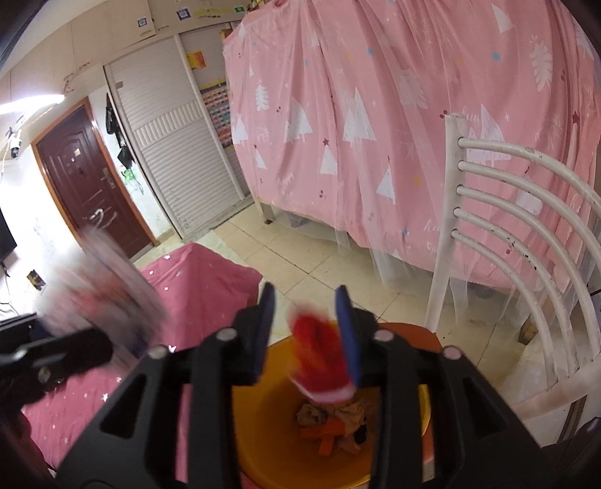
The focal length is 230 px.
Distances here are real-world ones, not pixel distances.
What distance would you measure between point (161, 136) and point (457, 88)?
2.119 metres

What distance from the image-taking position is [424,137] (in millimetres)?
666

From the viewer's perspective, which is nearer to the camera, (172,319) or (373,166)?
(172,319)

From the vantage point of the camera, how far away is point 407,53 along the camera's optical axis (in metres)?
0.536

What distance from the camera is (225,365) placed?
6.4 centimetres

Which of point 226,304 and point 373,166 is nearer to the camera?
point 226,304

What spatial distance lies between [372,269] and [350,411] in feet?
3.023

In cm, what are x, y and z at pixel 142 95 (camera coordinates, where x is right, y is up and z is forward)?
(-141.8, 123.6, 135.4)

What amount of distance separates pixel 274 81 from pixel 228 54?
601 millimetres

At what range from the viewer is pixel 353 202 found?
991mm

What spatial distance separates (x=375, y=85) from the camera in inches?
26.02

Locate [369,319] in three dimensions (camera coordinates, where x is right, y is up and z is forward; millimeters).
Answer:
(27, -35, 92)

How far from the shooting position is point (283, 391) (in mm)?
318

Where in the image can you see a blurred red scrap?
(319,361)

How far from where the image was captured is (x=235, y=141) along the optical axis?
5.083ft

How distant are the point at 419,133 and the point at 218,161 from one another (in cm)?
187.5

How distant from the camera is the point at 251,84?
117.0 centimetres

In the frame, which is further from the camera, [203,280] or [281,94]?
[281,94]
